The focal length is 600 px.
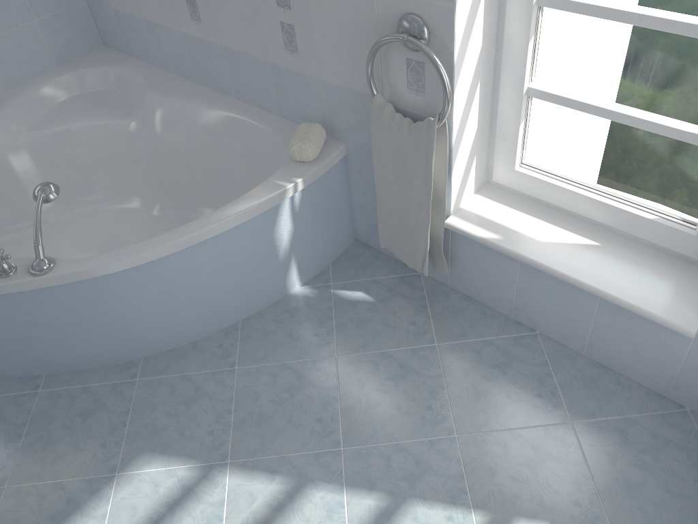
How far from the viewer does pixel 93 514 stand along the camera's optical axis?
169cm

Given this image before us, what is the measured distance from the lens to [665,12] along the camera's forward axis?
136 cm

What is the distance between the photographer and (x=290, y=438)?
180 cm

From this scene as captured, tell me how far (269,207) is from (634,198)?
1.08 meters

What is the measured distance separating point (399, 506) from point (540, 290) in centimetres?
76

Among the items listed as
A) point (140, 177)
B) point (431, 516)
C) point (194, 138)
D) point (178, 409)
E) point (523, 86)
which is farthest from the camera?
point (140, 177)

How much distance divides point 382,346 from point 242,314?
514 mm

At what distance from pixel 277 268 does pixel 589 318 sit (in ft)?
3.37

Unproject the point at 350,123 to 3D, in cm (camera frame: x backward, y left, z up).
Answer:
(-200, 0, 46)

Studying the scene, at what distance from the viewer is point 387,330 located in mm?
2051

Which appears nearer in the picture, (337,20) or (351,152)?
(337,20)

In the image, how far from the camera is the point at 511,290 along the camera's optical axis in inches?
76.8

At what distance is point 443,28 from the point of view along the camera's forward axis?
5.02 feet

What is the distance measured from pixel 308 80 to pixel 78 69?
1335 mm

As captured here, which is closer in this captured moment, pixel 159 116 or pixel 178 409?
pixel 178 409

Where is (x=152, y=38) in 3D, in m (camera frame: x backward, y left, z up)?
(-2.54, 0.83, 0.94)

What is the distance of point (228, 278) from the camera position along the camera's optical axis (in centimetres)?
201

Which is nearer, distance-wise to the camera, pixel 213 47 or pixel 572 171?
pixel 572 171

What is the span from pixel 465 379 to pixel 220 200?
4.09ft

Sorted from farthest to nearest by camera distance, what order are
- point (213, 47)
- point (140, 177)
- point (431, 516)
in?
point (140, 177) > point (213, 47) > point (431, 516)

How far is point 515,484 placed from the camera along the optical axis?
1631 millimetres

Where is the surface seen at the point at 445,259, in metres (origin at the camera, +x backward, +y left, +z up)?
(-2.09, -0.33, 0.01)

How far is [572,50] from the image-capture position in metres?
1.56
